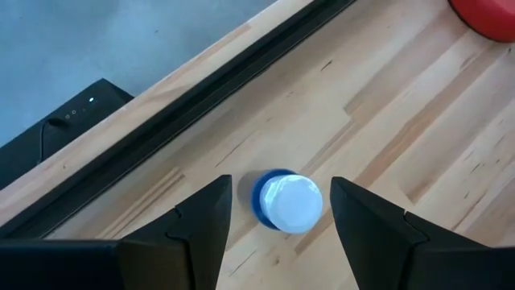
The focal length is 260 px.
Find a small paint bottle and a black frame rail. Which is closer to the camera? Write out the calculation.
Small paint bottle: pixel (290, 204), depth ≈ 11.9 cm
Black frame rail: pixel (201, 105), depth ≈ 20.4 cm
Comparison: 11.9 < 20.4
Closer to the camera: small paint bottle
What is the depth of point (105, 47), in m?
1.019
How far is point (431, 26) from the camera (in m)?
0.269
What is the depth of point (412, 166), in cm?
24.7
